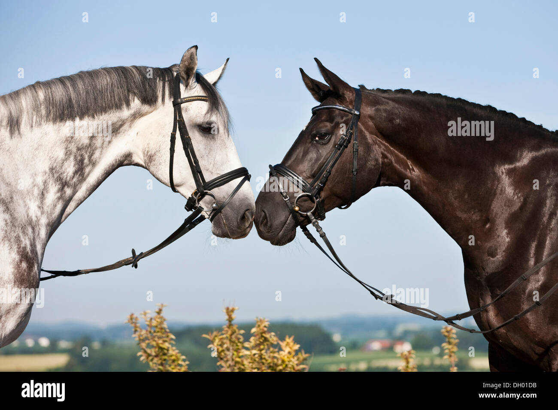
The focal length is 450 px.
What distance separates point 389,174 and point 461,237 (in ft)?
2.71

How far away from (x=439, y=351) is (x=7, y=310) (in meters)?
7.36

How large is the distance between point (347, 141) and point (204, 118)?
128 cm

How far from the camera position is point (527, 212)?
3.76 m

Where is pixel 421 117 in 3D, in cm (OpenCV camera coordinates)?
(128, -78, 406)

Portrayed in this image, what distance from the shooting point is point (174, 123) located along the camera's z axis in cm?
395

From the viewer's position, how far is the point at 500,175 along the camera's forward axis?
12.8ft

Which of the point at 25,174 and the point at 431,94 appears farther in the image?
the point at 431,94

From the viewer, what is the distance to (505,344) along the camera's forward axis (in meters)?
3.75

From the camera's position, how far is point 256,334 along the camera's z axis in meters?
7.47

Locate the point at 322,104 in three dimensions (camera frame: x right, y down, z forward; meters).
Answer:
(0.41, -0.94, 4.22)

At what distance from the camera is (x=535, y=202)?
3.76 metres

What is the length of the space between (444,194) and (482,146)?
0.53 meters

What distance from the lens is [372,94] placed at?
4.25 metres

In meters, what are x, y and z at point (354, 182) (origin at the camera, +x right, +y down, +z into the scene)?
(0.67, -0.20, 4.04)

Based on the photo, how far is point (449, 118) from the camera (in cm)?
407

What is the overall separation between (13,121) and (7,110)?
86mm

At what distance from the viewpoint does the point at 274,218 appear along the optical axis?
4043 millimetres
